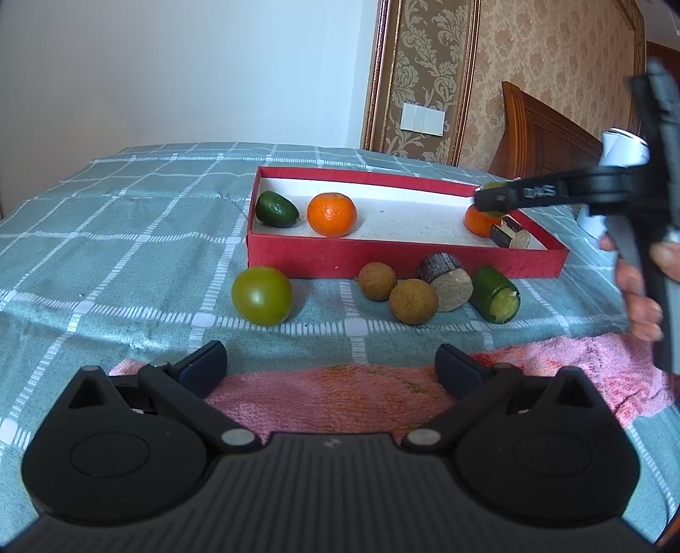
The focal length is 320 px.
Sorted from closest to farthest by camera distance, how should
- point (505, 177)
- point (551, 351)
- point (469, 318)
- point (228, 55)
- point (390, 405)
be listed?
point (390, 405)
point (551, 351)
point (469, 318)
point (228, 55)
point (505, 177)

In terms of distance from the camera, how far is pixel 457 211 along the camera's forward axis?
1.320ft

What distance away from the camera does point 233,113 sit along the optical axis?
80.4 cm

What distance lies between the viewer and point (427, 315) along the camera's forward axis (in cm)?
18.7

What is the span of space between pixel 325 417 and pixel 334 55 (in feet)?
3.248

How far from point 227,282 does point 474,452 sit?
193 mm

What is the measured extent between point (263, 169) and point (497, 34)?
4.031 ft

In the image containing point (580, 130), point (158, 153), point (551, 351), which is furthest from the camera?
point (580, 130)

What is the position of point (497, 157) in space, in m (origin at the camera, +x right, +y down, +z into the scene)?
(0.692, -0.461, 1.130)

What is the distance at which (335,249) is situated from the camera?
0.702 feet

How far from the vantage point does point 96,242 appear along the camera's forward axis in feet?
0.774

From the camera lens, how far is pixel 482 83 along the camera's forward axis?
980 mm

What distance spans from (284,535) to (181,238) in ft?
0.872

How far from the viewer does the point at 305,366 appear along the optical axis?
0.523 ft

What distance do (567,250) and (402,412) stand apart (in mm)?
271

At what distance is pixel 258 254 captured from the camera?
209 millimetres

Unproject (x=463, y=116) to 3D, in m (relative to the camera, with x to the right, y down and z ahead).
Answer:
(0.479, -0.548, 0.976)

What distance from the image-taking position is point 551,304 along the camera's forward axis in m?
0.235

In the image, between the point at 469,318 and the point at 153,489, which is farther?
the point at 469,318

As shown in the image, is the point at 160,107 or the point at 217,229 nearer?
the point at 217,229

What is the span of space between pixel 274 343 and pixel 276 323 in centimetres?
1.2

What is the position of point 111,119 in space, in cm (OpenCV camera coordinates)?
(-62.8, -42.6, 67.0)

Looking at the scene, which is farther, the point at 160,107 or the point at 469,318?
the point at 160,107
